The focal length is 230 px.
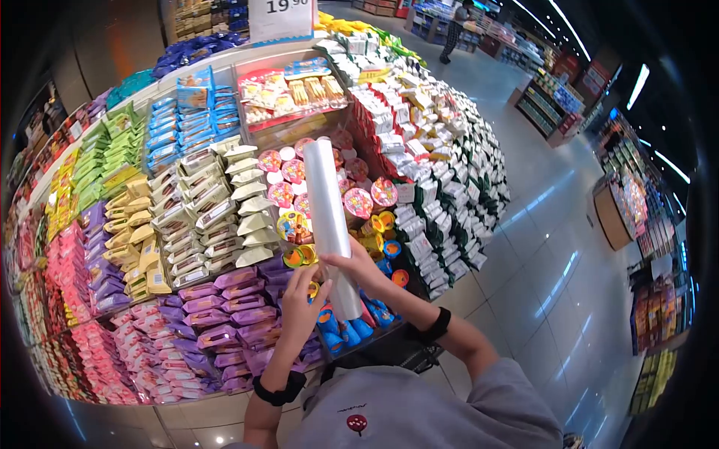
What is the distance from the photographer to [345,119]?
656mm

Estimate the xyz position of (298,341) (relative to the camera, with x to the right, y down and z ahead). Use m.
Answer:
(-0.085, 0.180, 0.319)

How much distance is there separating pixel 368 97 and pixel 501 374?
26.66 inches

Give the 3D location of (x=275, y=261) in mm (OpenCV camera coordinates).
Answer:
(-178, 81, 498)

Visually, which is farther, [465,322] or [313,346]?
[313,346]

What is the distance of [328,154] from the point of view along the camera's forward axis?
37.4 centimetres

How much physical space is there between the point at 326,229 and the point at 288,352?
0.210m

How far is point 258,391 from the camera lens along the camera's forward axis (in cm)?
29.2

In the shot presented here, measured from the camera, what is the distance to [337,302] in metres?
0.380

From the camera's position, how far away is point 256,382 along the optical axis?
30.4 centimetres

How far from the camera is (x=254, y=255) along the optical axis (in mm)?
425

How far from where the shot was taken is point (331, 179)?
1.232 ft

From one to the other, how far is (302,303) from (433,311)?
21.0 centimetres

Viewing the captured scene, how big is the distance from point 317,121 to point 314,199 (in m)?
0.361

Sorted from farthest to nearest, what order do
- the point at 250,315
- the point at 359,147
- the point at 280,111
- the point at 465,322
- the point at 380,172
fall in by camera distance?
the point at 359,147 → the point at 380,172 → the point at 280,111 → the point at 250,315 → the point at 465,322

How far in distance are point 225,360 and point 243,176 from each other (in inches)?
18.18

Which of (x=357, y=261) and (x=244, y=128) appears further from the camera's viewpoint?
(x=244, y=128)

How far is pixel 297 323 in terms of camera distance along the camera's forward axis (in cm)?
32.0

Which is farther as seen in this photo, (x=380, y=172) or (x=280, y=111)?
(x=380, y=172)

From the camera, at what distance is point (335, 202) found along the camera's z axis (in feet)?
1.241

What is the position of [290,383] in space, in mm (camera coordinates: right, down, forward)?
(-115, 287, 337)

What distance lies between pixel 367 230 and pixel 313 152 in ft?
0.885

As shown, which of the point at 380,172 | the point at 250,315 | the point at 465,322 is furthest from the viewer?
the point at 380,172
